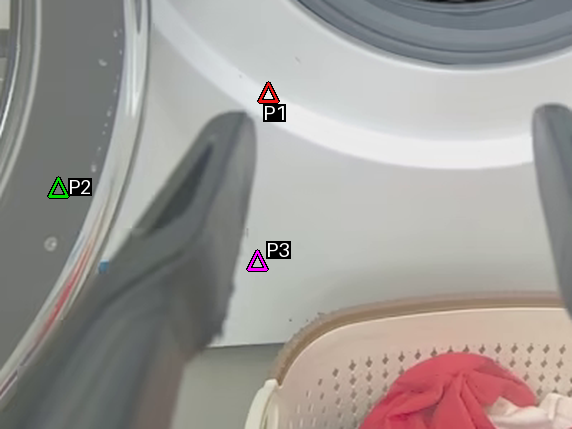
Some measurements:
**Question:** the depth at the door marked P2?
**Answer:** about 35 cm

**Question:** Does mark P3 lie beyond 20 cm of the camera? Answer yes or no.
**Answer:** yes

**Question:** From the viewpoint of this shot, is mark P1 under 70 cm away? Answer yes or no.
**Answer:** yes

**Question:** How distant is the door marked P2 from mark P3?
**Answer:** about 26 cm

